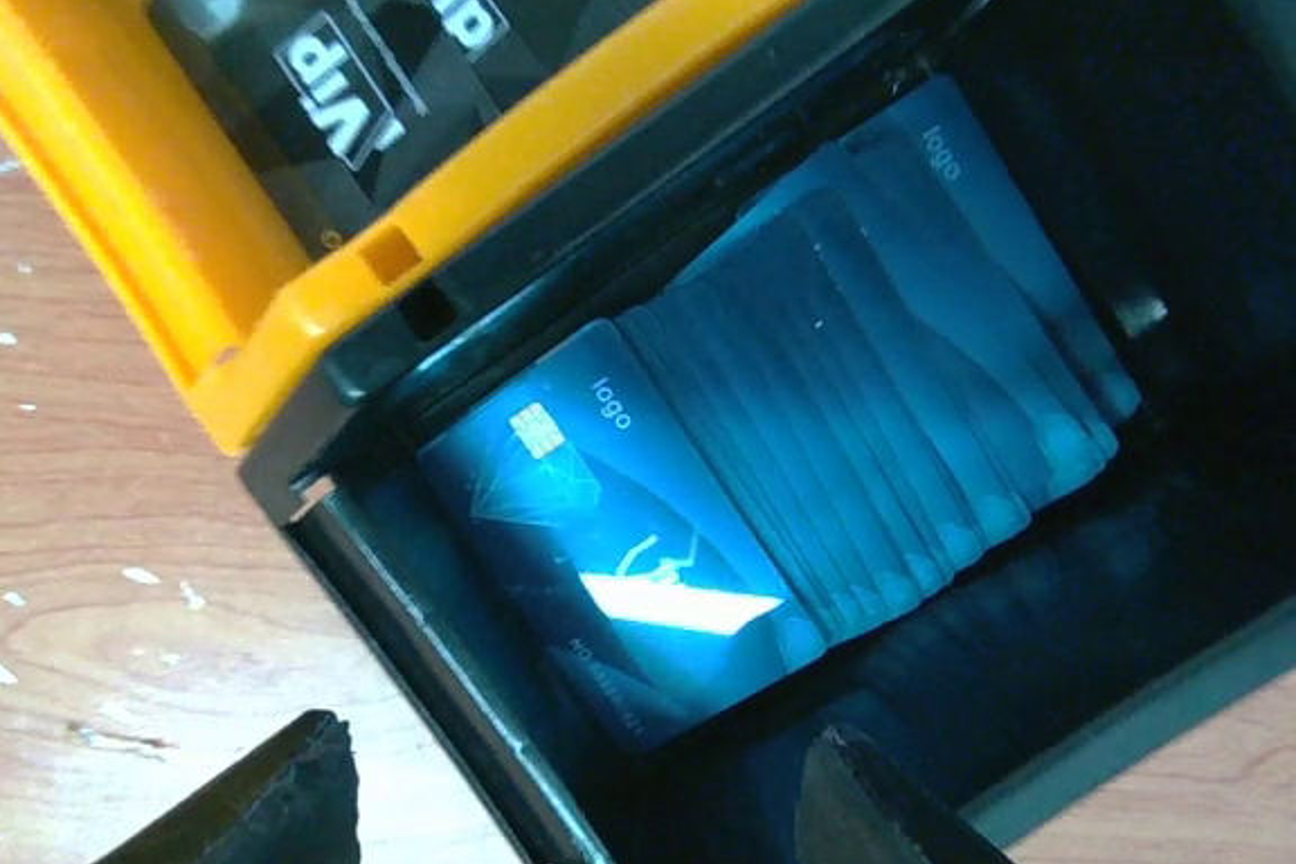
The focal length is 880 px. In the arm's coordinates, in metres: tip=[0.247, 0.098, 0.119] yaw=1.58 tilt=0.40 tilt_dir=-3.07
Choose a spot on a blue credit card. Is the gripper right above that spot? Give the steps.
Blue credit card: at (572, 482)
Going straight down, the gripper lands at: (602, 568)
Error right in the picture: about -0.006 m
Error up in the picture: about 0.018 m
Picture right, in the arm's axes = (cos(yaw), sin(yaw)) = (cos(1.58), sin(1.58)) = (-0.009, 1.000)
Picture up, in the arm's axes = (-sin(yaw), cos(yaw)) = (-1.000, -0.009)
Move = error right * picture right + error up * picture up = -0.006 * (-0.009, 1.000) + 0.018 * (-1.000, -0.009) = (-0.018, -0.006) m
Goal = tip + move = (0.247, 0.098) + (-0.018, -0.006) = (0.229, 0.092) m
Distance to move = sqrt((-0.018)^2 + (-0.006)^2) = 0.019 m
Lined up (within 0.02 m)? 0.019 < 0.02, so yes
